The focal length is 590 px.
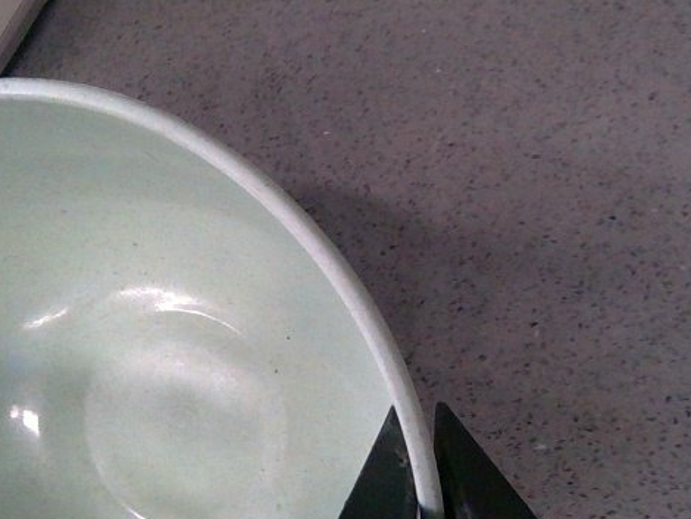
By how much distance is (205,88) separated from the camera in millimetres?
303

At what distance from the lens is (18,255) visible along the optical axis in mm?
135

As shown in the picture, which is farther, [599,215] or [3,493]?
[599,215]

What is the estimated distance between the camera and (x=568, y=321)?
0.239 m

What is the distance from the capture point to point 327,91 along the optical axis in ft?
0.962

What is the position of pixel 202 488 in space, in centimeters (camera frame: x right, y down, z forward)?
(-3.5, 5.6, 14.0)

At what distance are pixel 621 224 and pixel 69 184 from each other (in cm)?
21.8

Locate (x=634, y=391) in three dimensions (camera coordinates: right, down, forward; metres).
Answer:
(0.114, 0.052, 0.225)

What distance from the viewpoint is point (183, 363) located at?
5.57 inches

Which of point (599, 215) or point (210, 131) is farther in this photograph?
point (210, 131)

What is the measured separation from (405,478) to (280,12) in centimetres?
28.9

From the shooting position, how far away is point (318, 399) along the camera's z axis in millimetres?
127

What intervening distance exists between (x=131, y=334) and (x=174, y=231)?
0.033 m

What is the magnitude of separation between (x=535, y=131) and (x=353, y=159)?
0.280ft

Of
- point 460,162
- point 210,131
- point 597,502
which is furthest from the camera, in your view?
point 210,131

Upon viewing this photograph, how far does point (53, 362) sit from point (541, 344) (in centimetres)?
17.8

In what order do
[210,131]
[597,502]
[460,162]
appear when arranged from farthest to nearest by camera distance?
[210,131] → [460,162] → [597,502]

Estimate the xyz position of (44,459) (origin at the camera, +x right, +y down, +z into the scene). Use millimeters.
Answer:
(-77, 51, 147)

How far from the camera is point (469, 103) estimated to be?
0.922 ft

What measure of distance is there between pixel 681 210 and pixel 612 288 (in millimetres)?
48

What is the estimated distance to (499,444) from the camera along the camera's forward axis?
225 millimetres

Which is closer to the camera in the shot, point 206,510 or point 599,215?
point 206,510

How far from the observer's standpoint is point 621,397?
0.739ft
